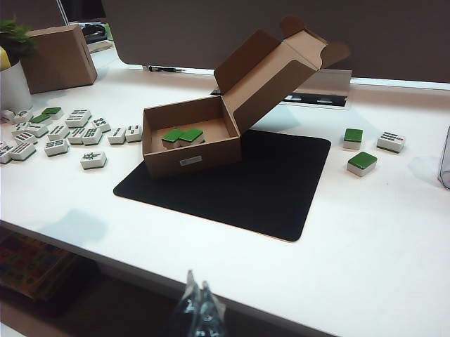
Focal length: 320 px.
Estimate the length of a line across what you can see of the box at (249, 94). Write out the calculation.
Real size ≈ 42.1 cm
Endpoints: (147, 166), (326, 41)
Size in pixels = √((326 − 147)² + (166 − 41)²) = 218 px
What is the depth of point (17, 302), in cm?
129.3
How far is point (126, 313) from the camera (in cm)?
121.9
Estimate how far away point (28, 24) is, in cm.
126.6
